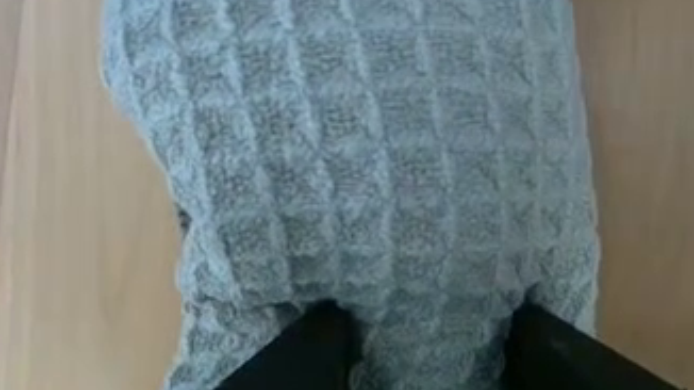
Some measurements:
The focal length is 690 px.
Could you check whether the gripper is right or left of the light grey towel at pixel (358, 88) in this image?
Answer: right
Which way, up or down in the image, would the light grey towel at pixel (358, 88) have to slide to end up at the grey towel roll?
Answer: down
